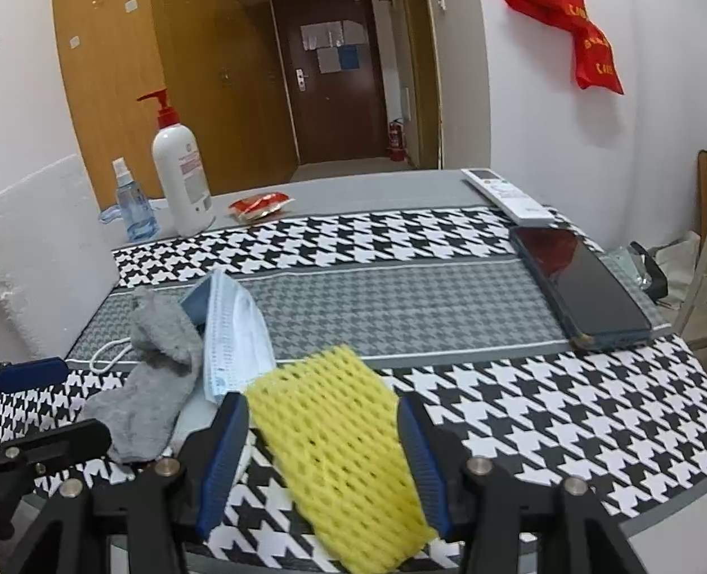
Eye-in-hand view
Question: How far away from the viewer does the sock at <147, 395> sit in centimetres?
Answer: 18.4 centimetres

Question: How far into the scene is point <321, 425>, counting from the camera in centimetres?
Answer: 15.1 centimetres

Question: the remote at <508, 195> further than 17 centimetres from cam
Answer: yes

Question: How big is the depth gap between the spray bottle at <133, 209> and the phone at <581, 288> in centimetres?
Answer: 18.9 centimetres

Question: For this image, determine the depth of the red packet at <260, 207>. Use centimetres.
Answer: 40.2 centimetres

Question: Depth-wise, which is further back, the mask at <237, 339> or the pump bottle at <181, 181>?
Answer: the pump bottle

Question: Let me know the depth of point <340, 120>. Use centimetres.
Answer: 349.0 centimetres

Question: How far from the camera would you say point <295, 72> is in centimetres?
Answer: 316.7 centimetres

